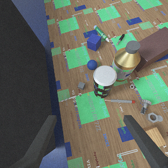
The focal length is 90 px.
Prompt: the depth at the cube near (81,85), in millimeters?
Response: 323 millimeters.

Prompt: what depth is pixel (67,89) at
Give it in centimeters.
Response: 34.7 centimeters.

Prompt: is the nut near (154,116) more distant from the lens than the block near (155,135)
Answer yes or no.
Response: Yes.

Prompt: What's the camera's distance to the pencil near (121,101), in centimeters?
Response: 29.9 centimeters.

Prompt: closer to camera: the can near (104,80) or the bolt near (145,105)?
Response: The can.

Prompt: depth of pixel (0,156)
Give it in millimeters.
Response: 414 millimeters.

